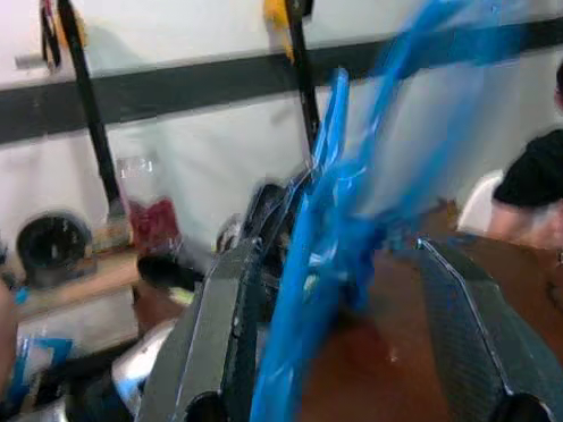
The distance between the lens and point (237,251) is 98 mm.
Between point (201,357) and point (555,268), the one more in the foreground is point (201,357).
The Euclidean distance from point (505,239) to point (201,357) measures 974 mm.
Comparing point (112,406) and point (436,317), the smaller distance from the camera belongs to point (436,317).
